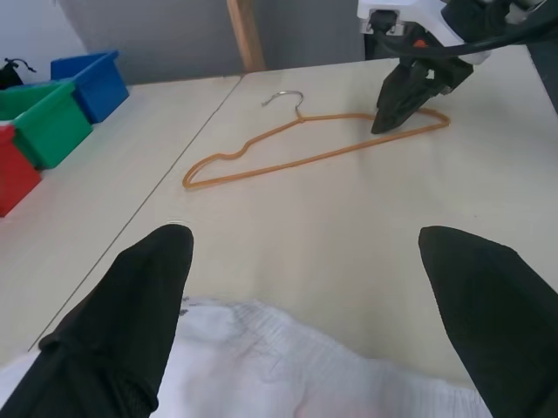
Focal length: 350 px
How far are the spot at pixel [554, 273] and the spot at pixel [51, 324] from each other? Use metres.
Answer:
Around 0.357 metres
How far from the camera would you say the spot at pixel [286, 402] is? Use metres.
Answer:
Around 0.171 metres
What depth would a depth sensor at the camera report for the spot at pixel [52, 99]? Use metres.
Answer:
Around 0.484 metres
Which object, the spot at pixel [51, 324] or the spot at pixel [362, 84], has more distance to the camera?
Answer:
The spot at pixel [362, 84]
